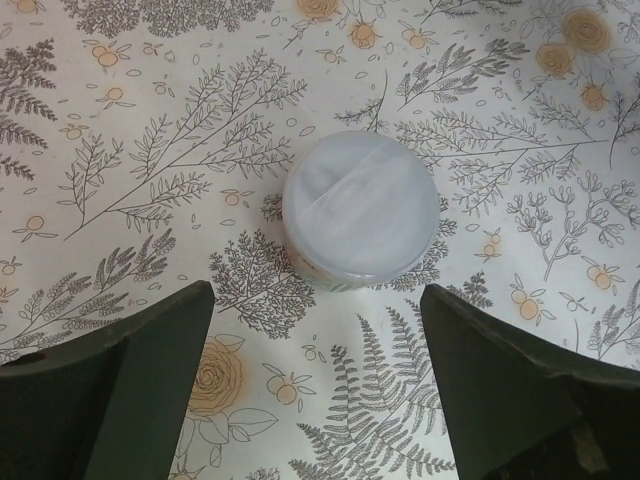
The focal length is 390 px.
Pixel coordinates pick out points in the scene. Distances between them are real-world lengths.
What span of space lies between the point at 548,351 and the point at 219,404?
0.171 m

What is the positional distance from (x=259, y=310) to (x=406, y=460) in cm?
11.5

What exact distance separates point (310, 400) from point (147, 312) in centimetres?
12.7

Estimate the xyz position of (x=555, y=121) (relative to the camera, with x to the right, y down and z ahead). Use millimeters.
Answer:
(164, -87, 270)

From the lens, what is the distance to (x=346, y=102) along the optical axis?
0.252 metres

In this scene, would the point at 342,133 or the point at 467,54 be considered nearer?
the point at 342,133

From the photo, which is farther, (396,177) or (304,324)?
(304,324)

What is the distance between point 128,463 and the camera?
90 millimetres

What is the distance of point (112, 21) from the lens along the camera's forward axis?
0.793 ft

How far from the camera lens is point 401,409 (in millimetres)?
217

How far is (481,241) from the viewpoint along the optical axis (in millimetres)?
244

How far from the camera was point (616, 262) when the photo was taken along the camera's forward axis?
0.832 feet

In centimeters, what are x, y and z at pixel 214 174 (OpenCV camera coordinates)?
(-6.4, -4.2, 23.0)

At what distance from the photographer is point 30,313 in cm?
20.2

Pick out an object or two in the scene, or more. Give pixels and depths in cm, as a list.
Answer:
- sixth short can [360,215]: 16.1 cm

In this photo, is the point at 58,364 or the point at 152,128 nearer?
the point at 58,364

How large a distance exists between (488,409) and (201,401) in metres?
0.160

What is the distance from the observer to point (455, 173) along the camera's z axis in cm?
25.1
